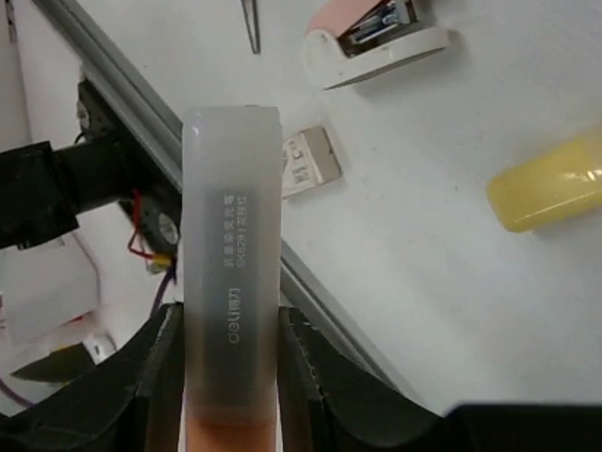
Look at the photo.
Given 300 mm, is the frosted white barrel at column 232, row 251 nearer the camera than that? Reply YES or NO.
YES

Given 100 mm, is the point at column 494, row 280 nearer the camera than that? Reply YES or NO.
NO

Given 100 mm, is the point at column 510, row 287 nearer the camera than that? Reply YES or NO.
NO

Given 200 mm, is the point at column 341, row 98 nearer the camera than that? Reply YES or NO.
NO

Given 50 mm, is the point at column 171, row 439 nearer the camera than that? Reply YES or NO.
NO

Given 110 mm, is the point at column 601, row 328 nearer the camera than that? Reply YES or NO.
NO

